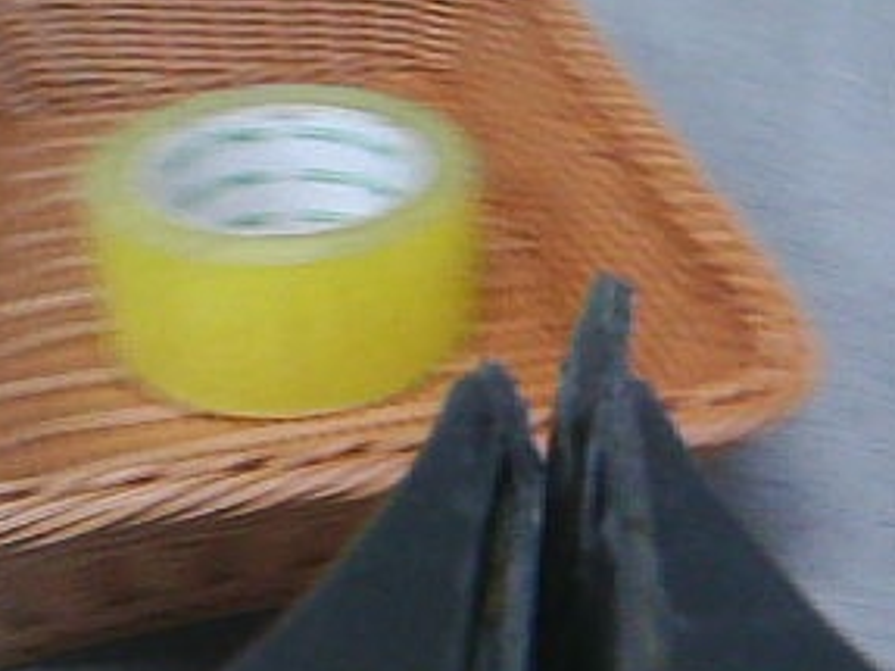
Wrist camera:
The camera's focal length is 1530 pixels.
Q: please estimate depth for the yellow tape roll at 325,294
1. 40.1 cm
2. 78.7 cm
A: 1
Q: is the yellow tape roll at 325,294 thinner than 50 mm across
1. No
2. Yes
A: 1
